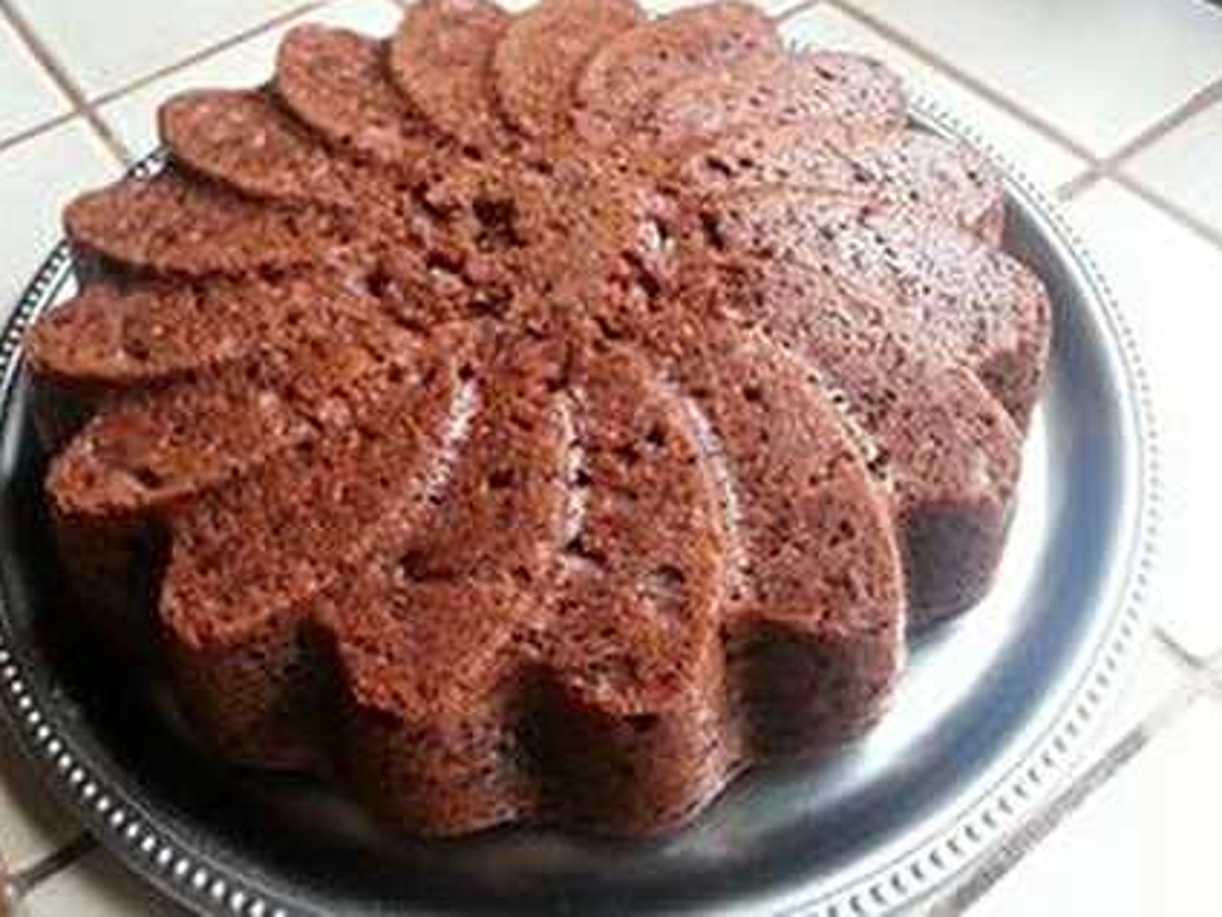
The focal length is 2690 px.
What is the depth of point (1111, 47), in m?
0.83
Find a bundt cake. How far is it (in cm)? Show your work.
Position in the image: (537, 405)
Opposite edges: (53, 465), (1047, 344)
Apparent size = sqrt((1047 - 53)^2 + (465 - 344)^2) = 1001 px
True size ≈ 24.5 cm
Distance = focal length * true size / apparent size = 2690 * 24.5 / 1001 = 65.8 cm
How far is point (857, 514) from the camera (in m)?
0.64
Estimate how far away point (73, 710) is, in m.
0.67
